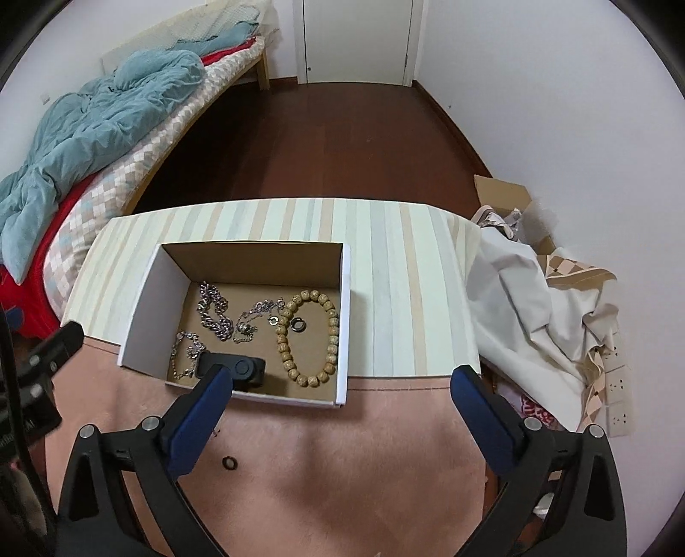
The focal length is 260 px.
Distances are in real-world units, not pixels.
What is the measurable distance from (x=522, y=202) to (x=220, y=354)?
35.99 inches

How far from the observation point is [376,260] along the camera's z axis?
0.927 feet

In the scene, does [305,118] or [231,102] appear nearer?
[305,118]

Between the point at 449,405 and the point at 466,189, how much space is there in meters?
1.085

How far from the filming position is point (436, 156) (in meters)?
1.136

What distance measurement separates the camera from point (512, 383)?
49.9 cm

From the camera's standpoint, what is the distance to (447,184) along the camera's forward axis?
3.379ft

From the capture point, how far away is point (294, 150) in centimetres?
111.7

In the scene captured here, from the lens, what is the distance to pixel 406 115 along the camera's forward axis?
1361mm

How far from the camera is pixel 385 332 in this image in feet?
0.801

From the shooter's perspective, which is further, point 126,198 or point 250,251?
point 126,198

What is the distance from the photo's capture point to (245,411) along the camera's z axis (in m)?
0.206

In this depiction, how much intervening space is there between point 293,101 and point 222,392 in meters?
1.928

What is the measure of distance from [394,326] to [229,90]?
2.419 metres

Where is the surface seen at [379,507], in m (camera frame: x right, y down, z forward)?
(0.033, 0.184, 0.167)

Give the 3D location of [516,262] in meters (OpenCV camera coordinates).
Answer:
(0.422, -0.069, 0.528)

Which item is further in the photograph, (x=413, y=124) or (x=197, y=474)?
(x=413, y=124)
